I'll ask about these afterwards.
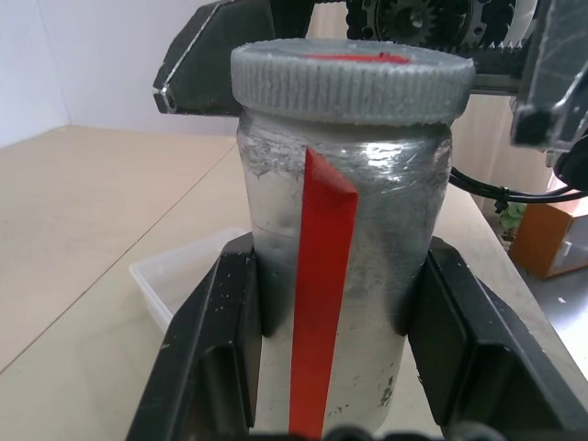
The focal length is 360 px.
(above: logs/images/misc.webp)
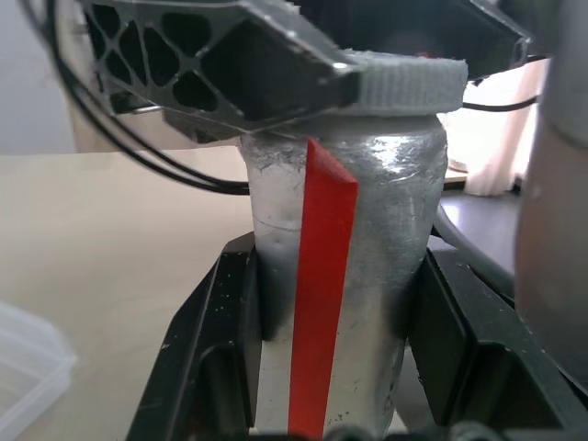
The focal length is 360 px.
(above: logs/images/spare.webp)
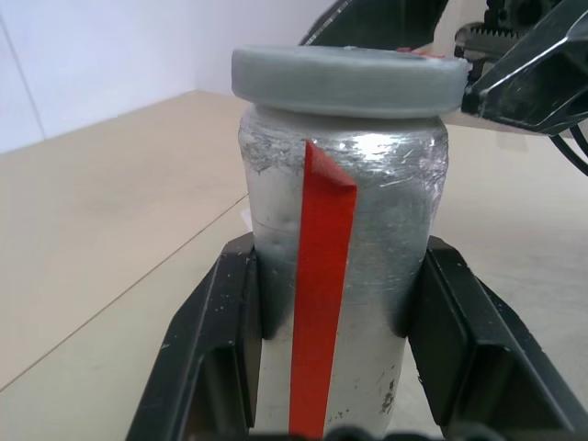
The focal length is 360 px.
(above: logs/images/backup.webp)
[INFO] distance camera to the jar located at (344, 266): 6.7 cm
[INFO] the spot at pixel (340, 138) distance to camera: 6.1 cm
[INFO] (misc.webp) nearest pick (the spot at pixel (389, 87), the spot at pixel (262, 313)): the spot at pixel (389, 87)
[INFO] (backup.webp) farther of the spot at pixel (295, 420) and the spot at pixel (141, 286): the spot at pixel (141, 286)
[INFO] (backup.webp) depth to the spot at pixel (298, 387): 8.1 cm
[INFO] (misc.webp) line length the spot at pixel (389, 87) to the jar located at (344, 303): 4.0 cm
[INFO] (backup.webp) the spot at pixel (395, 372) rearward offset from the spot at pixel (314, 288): 2.4 cm
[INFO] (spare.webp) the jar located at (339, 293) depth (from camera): 7.0 cm
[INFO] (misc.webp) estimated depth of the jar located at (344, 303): 7.2 cm
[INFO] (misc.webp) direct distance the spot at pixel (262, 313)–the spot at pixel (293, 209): 3.1 cm
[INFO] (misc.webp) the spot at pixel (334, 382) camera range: 8.4 cm
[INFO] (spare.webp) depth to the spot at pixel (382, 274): 7.0 cm
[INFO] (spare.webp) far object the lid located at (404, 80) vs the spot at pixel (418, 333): the spot at pixel (418, 333)
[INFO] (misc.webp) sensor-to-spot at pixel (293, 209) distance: 6.6 cm
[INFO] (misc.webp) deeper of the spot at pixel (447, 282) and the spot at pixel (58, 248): the spot at pixel (58, 248)
